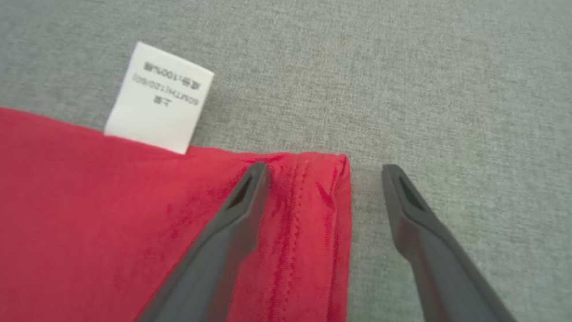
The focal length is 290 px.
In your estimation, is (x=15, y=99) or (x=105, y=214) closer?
(x=105, y=214)

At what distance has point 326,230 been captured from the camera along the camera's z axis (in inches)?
3.67

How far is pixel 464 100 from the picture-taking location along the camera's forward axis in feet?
0.399

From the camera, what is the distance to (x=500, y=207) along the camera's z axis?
4.04 inches

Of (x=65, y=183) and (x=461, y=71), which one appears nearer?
(x=65, y=183)

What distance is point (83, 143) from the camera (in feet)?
0.348

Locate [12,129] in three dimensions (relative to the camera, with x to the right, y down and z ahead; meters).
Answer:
(-0.100, -0.012, 0.110)

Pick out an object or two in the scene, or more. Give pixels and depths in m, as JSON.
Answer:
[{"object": "white care label", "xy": [159, 97], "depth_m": 0.099}]

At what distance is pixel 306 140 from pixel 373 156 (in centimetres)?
2.7

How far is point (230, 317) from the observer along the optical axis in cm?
8.7

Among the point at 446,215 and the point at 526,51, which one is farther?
the point at 526,51

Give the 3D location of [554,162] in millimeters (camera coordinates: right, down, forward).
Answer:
(114, 1, 110)

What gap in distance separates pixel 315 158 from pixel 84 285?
81 millimetres

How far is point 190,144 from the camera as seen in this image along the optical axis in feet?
0.368

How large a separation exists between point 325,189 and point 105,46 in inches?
4.66

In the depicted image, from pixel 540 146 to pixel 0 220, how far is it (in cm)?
20.5

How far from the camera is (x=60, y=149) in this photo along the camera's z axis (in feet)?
0.347

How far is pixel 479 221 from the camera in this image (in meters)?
0.101
